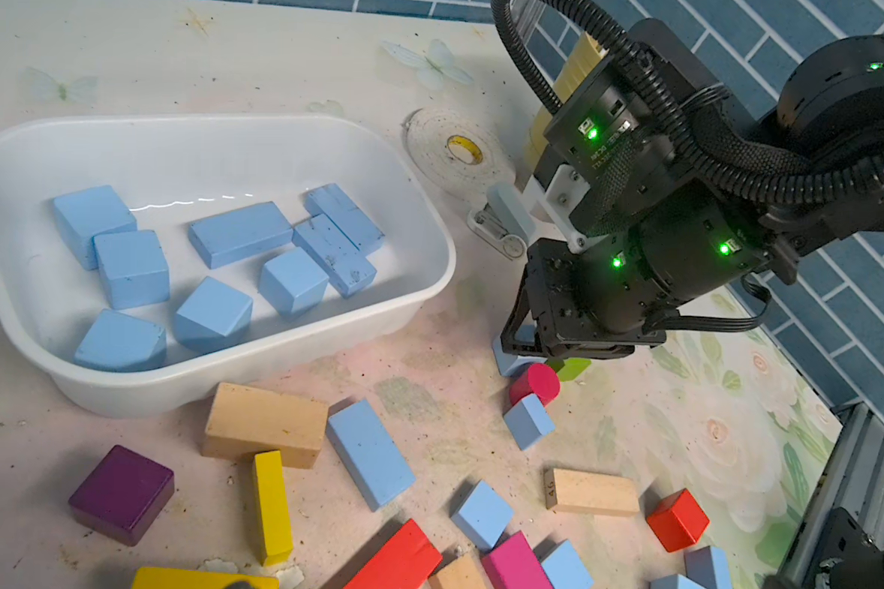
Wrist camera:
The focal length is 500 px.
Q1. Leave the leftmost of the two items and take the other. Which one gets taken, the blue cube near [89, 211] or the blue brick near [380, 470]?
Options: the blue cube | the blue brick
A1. the blue brick

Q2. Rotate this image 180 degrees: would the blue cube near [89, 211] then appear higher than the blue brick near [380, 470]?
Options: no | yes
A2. no

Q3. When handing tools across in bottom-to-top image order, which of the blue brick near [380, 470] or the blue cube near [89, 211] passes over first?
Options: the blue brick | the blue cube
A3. the blue brick

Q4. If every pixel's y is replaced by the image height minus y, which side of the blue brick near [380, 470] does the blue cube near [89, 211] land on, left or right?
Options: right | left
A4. left

